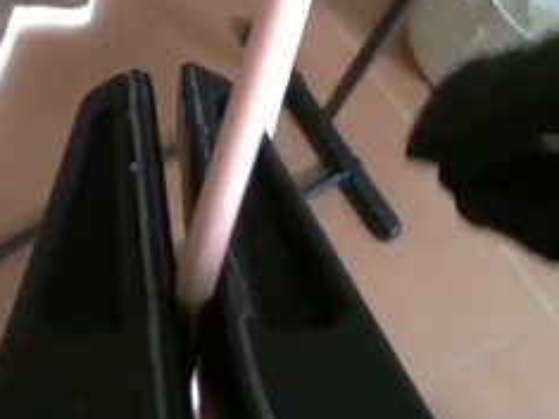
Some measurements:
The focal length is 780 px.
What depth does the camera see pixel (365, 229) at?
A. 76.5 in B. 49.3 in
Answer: B.
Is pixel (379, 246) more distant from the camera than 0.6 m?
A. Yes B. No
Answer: A.
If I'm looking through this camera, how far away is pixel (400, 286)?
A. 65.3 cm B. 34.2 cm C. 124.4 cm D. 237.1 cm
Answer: C.
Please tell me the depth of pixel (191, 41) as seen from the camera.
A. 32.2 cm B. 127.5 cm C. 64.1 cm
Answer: B.
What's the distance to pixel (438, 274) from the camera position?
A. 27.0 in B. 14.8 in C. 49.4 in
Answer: C.
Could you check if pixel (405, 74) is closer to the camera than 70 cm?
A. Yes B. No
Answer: B.
